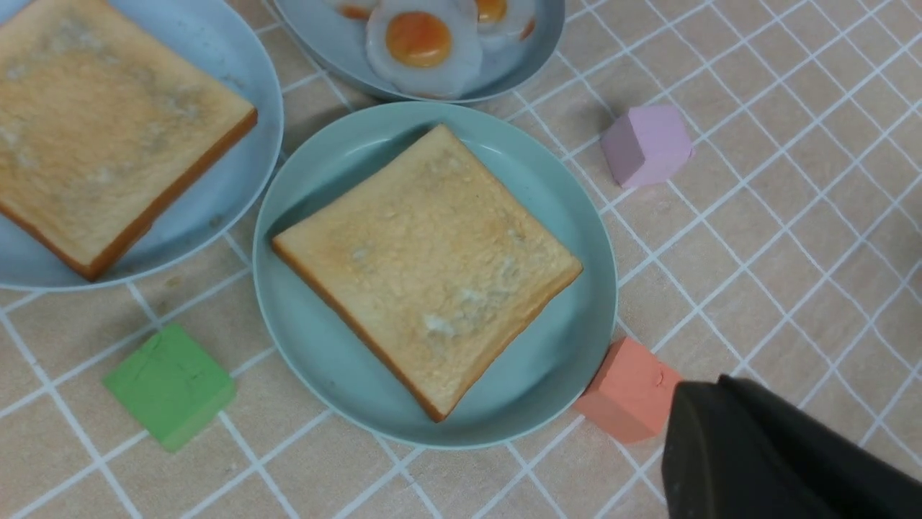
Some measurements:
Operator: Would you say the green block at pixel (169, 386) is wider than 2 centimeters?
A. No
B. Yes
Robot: B.
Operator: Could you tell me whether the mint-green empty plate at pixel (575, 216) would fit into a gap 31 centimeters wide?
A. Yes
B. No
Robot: A.
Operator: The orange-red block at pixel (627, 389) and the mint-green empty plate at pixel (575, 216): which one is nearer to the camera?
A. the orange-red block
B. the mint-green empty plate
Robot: A.
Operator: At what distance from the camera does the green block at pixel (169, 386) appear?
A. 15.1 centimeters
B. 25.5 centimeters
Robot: B.
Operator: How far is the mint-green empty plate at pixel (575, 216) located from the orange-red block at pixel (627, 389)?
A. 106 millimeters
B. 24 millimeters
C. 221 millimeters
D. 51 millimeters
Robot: A.
